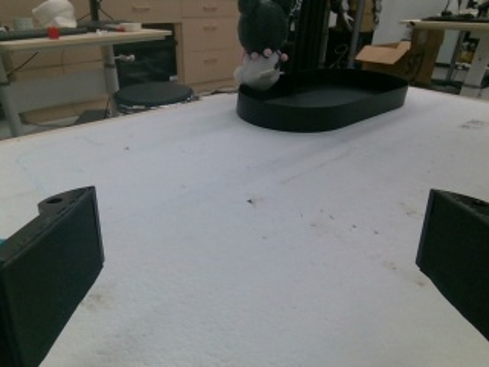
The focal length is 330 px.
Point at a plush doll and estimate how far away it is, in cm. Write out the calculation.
Position in the image: (263, 26)
Edge pixels: (242, 43), (283, 45)
Apparent size = sqrt((283 - 242)^2 + (45 - 43)^2) = 41 px
Real size: about 5.1 cm
Distance = focal length * real size / apparent size = 330 * 5.1 / 41 = 41.0 cm
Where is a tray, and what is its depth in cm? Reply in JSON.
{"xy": [341, 106], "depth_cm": 38.1}
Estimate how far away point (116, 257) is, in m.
0.197
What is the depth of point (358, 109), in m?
0.405
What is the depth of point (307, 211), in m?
0.241
